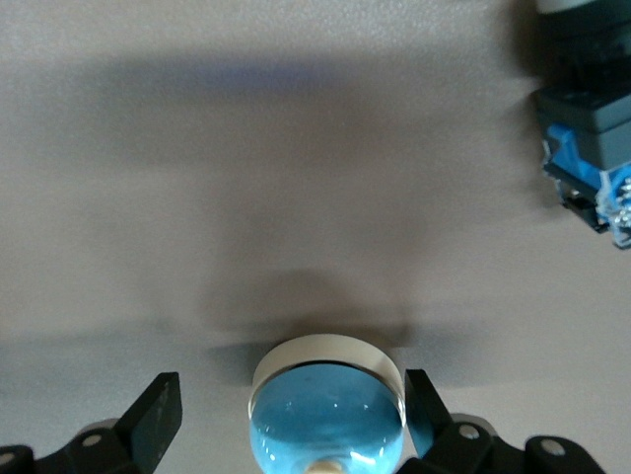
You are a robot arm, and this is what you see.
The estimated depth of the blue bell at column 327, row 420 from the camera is 12 centimetres.
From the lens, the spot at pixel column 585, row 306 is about 14 centimetres away.
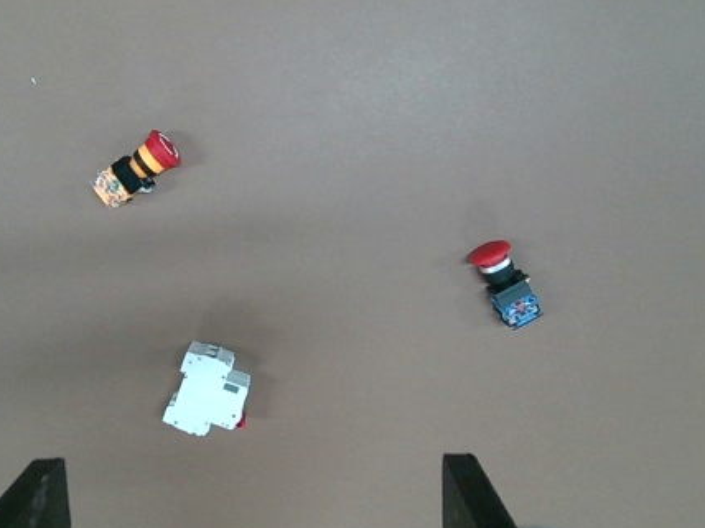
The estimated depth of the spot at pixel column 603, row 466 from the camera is 67 centimetres.
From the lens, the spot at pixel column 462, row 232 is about 61 centimetres away.
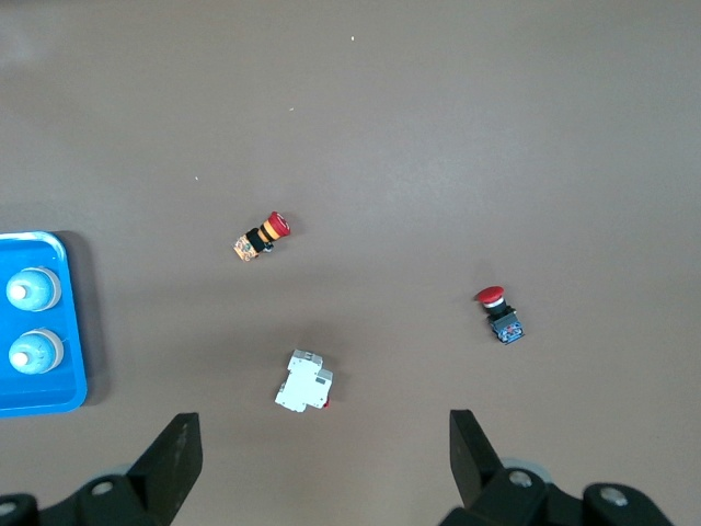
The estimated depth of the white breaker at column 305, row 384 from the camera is 60 centimetres.
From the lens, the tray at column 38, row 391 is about 63 centimetres away.
